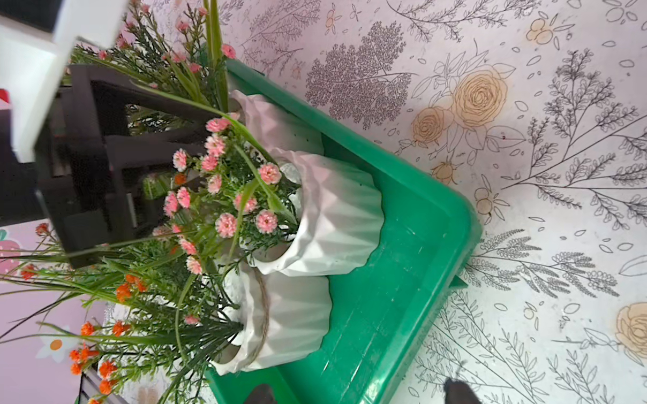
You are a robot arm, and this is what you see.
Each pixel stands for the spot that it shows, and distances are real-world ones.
From pixel (10, 344) to pixel (633, 189) it is 928 millimeters.
In this photo, of pixel (264, 159) and pixel (10, 344), the one closer to the camera is pixel (264, 159).
Looking through the camera, pixel (506, 79) is about 232 millimeters away.
As for pixel (481, 260) and pixel (633, 189), the farther away is pixel (481, 260).
From where the picture was taken, pixel (533, 46) is about 223 millimeters away.
